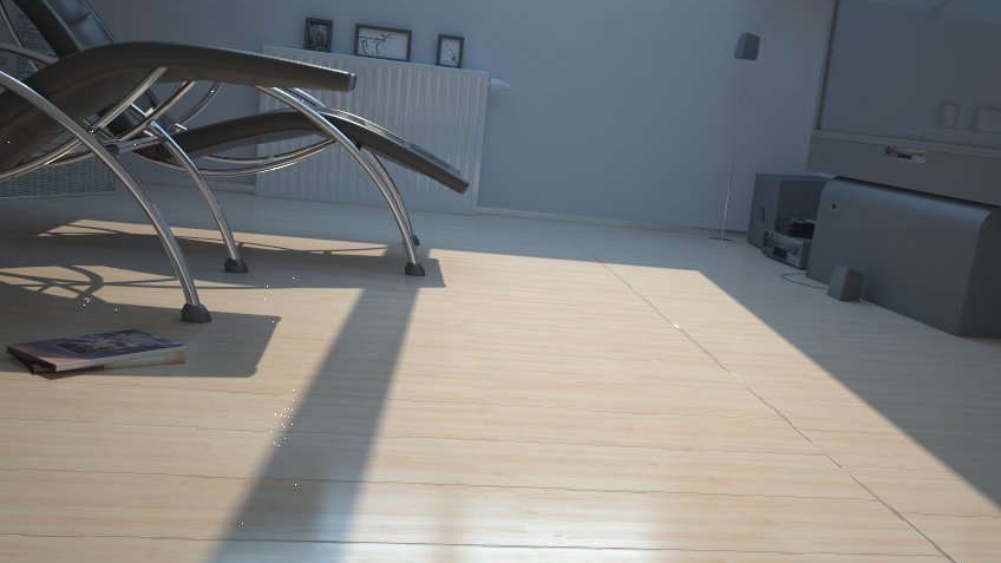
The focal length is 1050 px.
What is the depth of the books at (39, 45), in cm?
479.0
